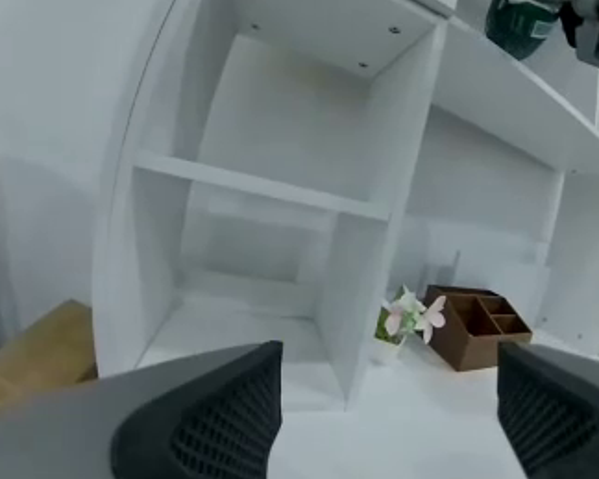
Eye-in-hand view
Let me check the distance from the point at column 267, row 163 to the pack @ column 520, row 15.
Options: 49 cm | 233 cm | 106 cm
49 cm
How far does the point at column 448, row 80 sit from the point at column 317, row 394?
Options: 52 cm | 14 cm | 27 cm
52 cm
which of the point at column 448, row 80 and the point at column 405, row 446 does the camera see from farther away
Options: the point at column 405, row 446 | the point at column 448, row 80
the point at column 448, row 80
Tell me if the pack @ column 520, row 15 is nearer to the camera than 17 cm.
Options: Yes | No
No
